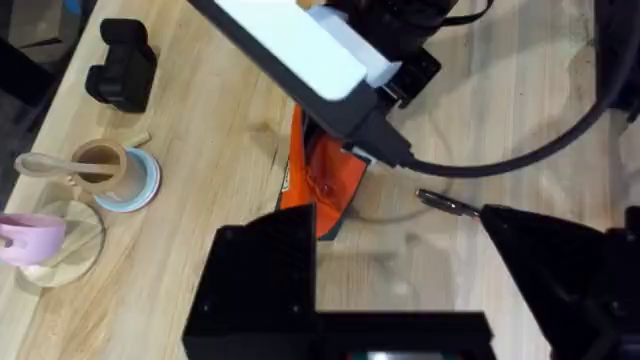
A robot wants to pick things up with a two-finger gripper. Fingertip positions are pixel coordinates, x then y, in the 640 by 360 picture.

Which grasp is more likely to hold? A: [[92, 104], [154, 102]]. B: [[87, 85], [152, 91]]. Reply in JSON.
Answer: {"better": "B", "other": "off_balance"}

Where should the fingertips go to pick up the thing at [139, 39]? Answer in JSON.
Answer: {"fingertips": [[96, 55], [157, 54]]}

